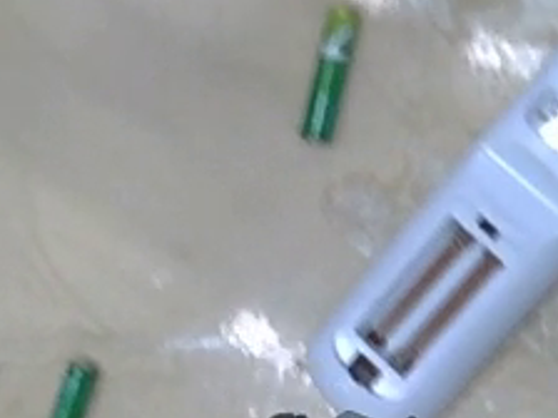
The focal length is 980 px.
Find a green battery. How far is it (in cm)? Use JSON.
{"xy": [340, 33], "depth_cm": 30.8}
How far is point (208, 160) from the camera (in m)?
0.33
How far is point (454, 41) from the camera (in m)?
0.30
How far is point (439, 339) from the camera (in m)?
0.29
